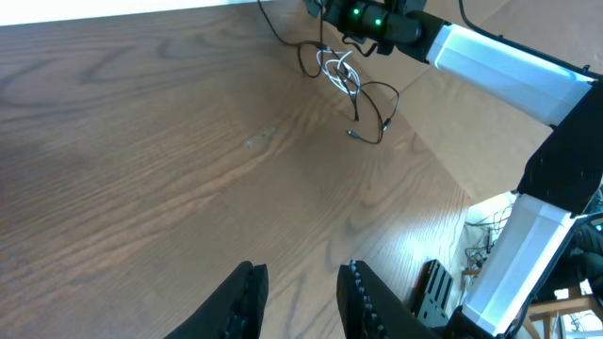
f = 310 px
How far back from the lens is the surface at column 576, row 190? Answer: ~31.1 centimetres
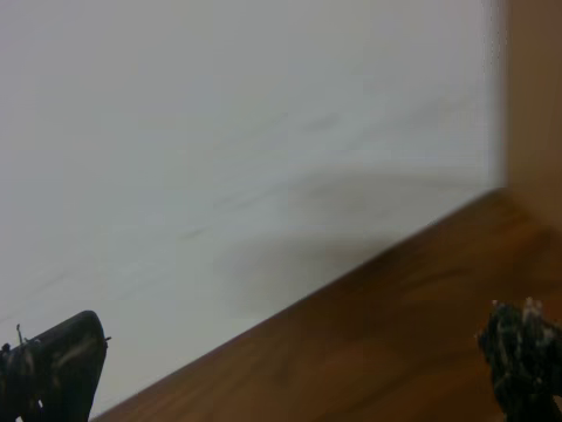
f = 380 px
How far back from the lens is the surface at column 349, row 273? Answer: ~37.2 centimetres
